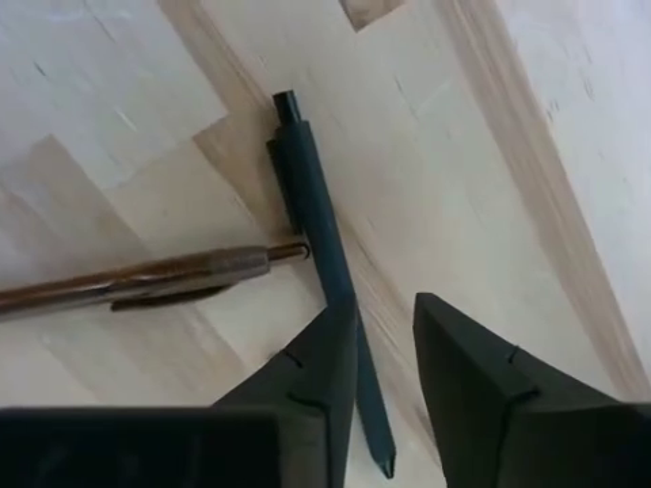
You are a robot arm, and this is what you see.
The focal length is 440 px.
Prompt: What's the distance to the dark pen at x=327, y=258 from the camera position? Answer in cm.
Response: Approximately 14.3 centimetres

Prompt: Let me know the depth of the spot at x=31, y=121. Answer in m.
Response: Approximately 0.125 metres

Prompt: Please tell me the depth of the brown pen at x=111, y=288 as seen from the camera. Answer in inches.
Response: Approximately 5.3 inches

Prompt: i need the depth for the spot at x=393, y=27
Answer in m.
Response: Approximately 0.132 metres

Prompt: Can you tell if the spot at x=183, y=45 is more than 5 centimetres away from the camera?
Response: Yes

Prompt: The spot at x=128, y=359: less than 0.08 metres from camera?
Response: No

